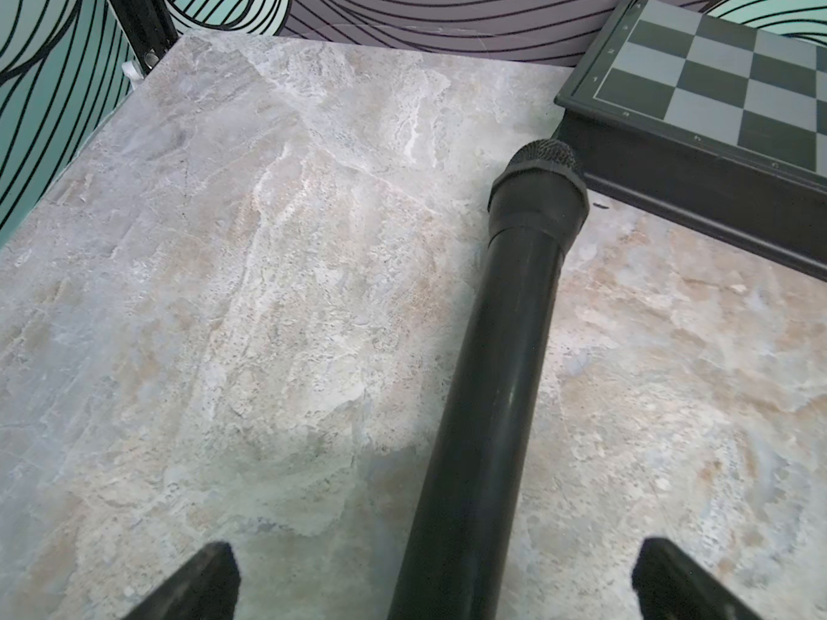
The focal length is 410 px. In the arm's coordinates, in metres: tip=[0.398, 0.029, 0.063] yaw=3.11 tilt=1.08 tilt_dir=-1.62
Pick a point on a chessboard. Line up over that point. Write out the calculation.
Chessboard: at (806, 113)
Going straight down, the gripper lands at: (431, 573)
Offset right in the picture ≈ 0.222 m
Offset up in the picture ≈ 0.222 m
Picture right, in the arm's axes = (cos(yaw), sin(yaw)) = (cos(3.11), sin(3.11)) = (-1.000, 0.032)
Picture up, in the arm's axes = (-sin(yaw), cos(yaw)) = (-0.032, -1.000)
Move = offset right × picture right + offset up × picture up = 0.222 × (-1.000, 0.032) + 0.222 × (-0.032, -1.000) = (-0.229, -0.215) m
New position = tip + move = (0.398, 0.029) + (-0.229, -0.215) = (0.169, -0.186) m
Length of the move = √((-0.229)² + (-0.215)²) = 0.314 m
Lined up already (within 0.02 m)? 0.314 ≥ 0.02, so no
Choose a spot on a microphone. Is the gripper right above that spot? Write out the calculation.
Microphone: at (495, 346)
Going straight down, the gripper lands at: (431, 573)
Offset right in the picture ≈ 0.025 m
Offset up in the picture ≈ 0.071 m
Picture right, in the arm's axes = (cos(yaw), sin(yaw)) = (cos(3.11), sin(3.11)) = (-1.000, 0.032)
Picture up, in the arm's axes = (-sin(yaw), cos(yaw)) = (-0.032, -1.000)
Move = offset right × picture right + offset up × picture up = 0.025 × (-1.000, 0.032) + 0.071 × (-0.032, -1.000) = (-0.027, -0.070) m
New position = tip + move = (0.398, 0.029) + (-0.027, -0.070) = (0.371, -0.041) m
Length of the move = √((-0.027)² + (-0.070)²) = 0.075 m
Lined up (within 0.02 m)? 0.075 ≥ 0.02, so no
